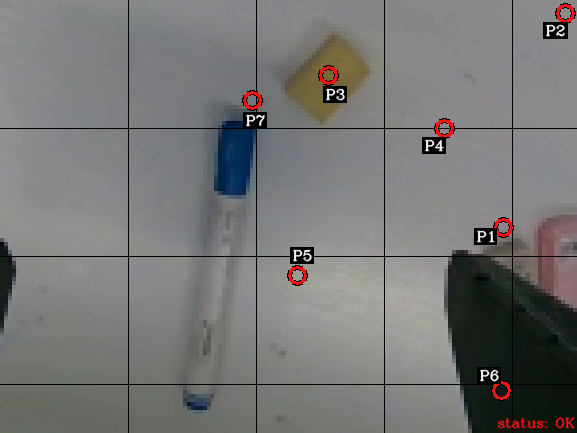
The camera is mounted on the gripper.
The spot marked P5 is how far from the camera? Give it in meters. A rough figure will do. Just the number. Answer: 0.39
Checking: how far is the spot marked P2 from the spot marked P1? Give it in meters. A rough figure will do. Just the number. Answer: 0.11
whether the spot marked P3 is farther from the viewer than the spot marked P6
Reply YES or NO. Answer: YES.
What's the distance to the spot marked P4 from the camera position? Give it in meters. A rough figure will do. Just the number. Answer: 0.38
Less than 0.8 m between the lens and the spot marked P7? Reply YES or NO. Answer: YES.
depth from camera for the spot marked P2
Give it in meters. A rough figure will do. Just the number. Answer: 0.36
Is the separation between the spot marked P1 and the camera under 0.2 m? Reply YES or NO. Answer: NO.
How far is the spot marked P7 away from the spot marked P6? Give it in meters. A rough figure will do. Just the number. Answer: 0.25
